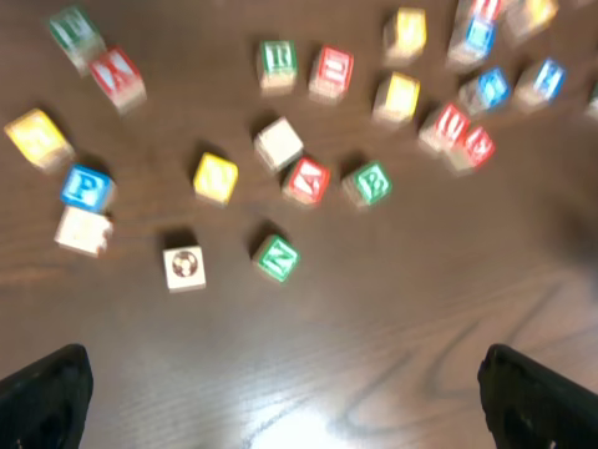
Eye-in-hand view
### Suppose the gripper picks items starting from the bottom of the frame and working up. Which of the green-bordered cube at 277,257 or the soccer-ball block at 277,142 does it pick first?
the green-bordered cube

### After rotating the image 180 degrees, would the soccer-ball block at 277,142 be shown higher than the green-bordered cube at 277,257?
no

